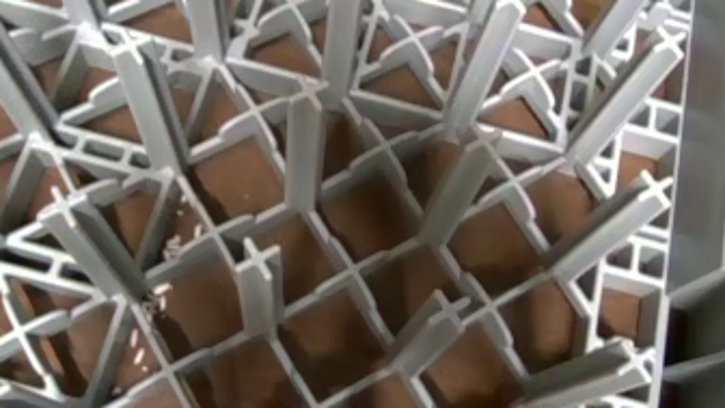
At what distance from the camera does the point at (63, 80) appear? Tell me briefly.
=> Roughly 292 millimeters from the viewpoint.
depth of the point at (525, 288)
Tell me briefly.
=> Roughly 275 millimeters from the viewpoint.
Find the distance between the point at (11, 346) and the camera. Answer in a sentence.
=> It's about 244 millimeters away.
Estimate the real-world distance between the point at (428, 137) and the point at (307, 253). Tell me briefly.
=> About 71 millimeters, straight-line.
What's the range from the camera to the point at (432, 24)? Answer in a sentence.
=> The point at (432, 24) sits about 325 millimeters away.
